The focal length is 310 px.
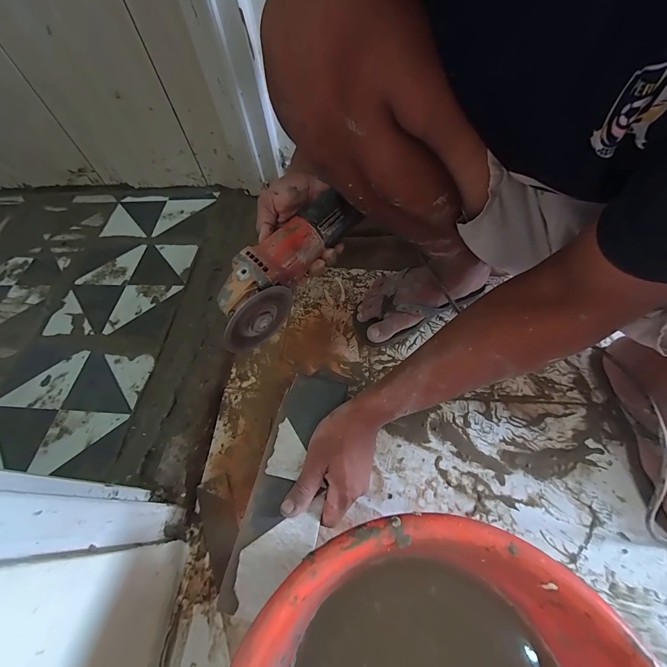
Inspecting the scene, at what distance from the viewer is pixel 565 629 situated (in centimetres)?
22.3

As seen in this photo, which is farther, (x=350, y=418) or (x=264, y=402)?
(x=264, y=402)

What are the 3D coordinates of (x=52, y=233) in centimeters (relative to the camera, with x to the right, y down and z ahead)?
(-64.4, -22.9, 71.9)

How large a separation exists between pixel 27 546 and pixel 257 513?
0.182 metres

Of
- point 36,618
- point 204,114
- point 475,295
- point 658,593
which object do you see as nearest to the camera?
point 36,618

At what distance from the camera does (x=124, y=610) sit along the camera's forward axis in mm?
281

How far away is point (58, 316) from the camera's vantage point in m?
0.591

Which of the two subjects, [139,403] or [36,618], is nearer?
[36,618]

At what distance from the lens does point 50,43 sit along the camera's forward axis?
1.699 ft

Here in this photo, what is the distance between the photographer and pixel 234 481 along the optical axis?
423 millimetres

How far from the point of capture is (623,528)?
1.223 ft

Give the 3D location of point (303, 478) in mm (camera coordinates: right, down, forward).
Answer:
(-32, 154, 333)

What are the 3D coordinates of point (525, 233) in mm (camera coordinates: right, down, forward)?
(227, -118, 370)

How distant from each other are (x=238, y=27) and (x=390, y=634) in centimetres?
77.7

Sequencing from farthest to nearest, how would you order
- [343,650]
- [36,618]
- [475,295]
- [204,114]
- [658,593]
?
[204,114] → [475,295] → [658,593] → [343,650] → [36,618]

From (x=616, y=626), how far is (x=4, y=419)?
74.7cm

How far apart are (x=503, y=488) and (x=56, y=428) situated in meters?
0.645

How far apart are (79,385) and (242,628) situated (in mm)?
427

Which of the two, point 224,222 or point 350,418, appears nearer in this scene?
point 350,418

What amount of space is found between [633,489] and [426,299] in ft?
1.151

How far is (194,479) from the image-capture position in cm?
42.2

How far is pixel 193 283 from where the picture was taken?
1.996ft

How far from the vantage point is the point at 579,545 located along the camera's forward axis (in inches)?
14.52
